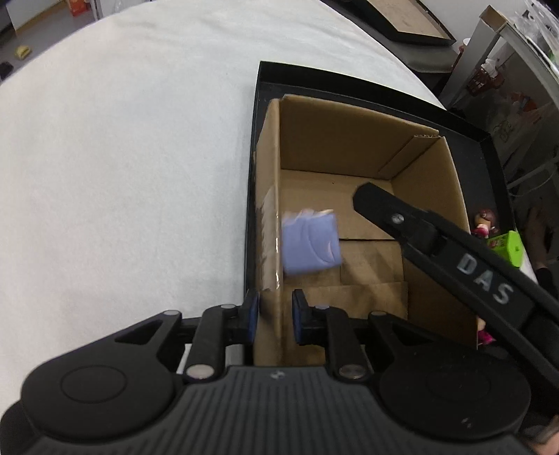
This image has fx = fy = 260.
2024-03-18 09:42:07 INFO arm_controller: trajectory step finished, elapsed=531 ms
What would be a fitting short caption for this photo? Gripper over an open box
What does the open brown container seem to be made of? It seems to be made of cardboard.
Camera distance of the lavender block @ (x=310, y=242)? 191 mm
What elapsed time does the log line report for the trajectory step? 531 ms
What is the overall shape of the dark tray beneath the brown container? Rectangular
